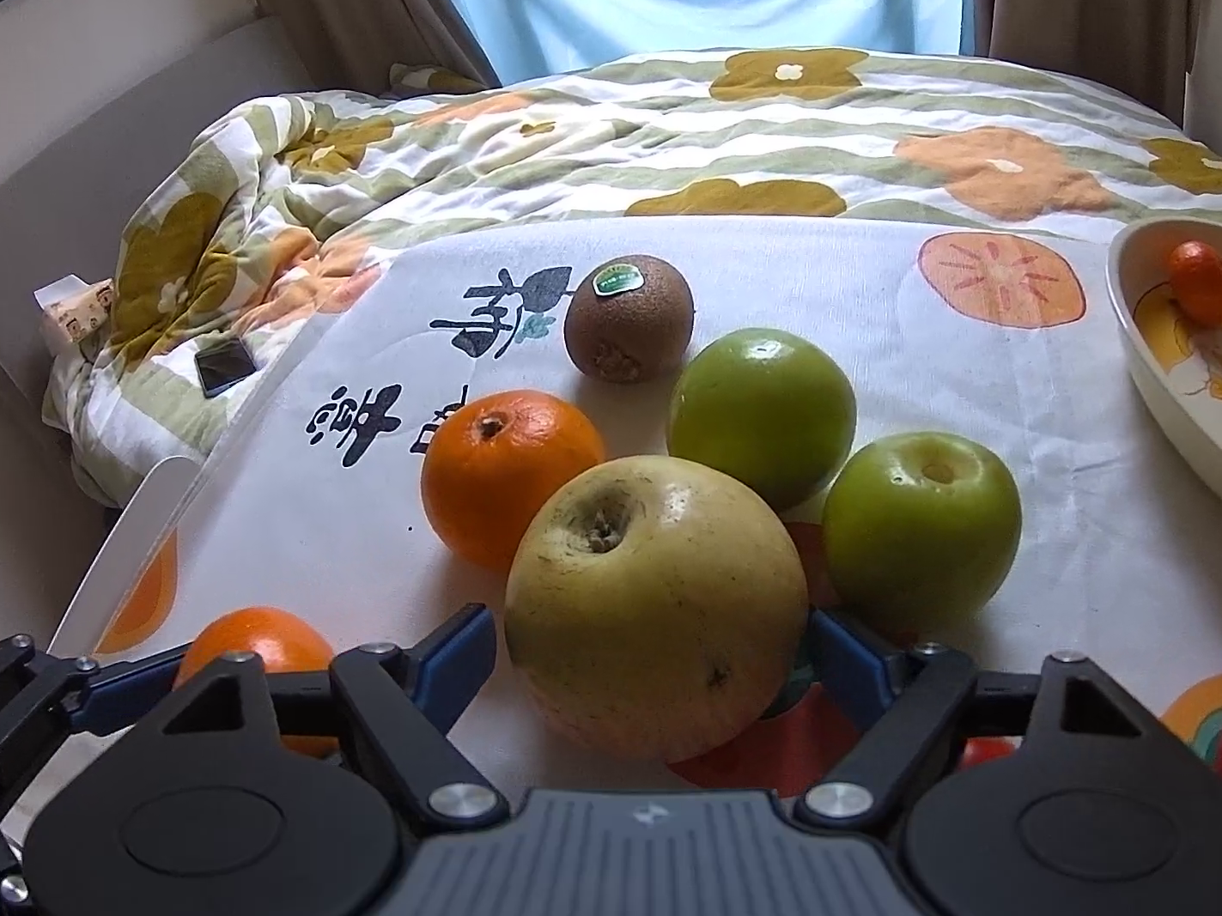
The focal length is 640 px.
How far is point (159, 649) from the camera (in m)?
0.197
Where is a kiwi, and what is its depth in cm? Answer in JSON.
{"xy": [623, 336], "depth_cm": 22.1}
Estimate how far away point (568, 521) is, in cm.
12.4
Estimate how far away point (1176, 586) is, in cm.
14.6
